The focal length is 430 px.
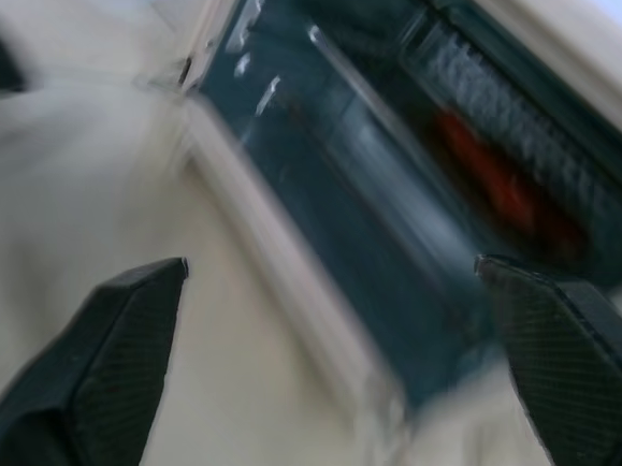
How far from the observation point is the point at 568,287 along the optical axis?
0.075 metres

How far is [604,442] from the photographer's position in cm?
6.2

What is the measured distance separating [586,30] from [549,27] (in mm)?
14

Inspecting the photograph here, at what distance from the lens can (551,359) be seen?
0.241 ft

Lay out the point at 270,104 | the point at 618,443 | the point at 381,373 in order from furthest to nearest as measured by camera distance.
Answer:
the point at 270,104
the point at 381,373
the point at 618,443

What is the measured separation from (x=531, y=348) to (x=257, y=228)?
0.228m

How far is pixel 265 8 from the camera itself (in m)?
0.298

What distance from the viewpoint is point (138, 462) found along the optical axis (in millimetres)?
74

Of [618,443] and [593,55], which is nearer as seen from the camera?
[618,443]

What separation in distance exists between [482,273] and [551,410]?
0.125 feet

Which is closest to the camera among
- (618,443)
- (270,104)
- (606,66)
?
(618,443)

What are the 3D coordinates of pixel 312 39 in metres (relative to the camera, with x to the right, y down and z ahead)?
(0.001, -0.157, 0.344)

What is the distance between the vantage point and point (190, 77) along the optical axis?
295 mm

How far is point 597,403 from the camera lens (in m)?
0.063

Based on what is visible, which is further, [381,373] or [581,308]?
[381,373]

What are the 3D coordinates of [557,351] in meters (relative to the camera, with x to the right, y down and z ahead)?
(0.042, 0.021, 0.072)

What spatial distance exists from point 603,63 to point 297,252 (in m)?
0.183

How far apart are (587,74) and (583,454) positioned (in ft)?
0.469

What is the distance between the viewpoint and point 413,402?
0.242 meters

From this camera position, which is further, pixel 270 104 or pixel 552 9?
pixel 270 104

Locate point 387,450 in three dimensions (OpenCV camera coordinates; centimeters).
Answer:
(4.4, 12.7, 24.4)

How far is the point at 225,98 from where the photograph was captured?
325mm
